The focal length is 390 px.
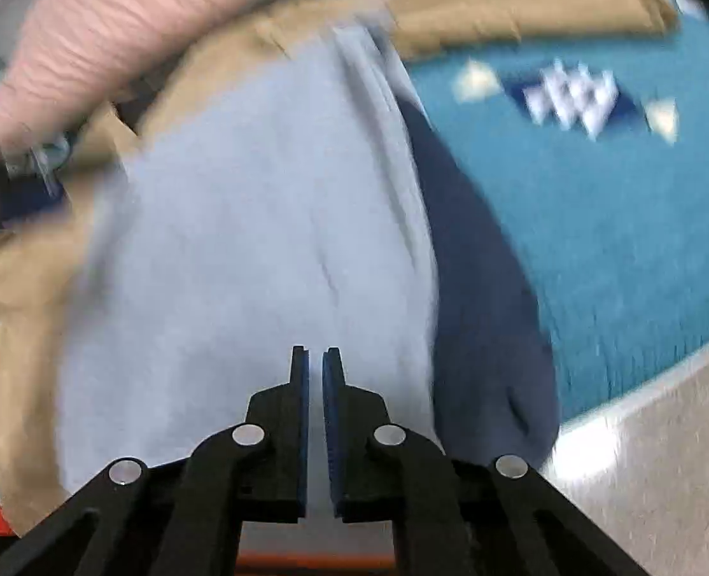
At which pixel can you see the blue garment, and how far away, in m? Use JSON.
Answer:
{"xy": [244, 242], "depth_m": 0.226}

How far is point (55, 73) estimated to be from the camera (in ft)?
1.24

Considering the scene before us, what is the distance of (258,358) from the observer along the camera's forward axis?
0.19 m

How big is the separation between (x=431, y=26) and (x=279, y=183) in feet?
0.59

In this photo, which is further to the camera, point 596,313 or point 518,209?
point 518,209

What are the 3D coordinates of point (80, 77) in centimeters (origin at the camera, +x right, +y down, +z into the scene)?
(-38.2, -29.8, 39.6)

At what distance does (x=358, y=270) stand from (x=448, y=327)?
0.175 ft

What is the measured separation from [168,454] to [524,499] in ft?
0.61

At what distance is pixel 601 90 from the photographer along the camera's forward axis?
0.691 feet

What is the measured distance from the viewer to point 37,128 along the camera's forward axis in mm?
431

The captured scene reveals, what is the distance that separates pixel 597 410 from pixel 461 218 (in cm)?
11.6

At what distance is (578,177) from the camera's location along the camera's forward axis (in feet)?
0.64

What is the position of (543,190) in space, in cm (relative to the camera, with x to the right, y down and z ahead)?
(10.9, -5.3, 20.1)

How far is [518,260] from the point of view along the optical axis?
189 mm

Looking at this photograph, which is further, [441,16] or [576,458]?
[441,16]

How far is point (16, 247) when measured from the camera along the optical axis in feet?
1.19

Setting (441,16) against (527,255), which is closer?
(527,255)

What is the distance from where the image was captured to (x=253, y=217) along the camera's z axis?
9.03 inches
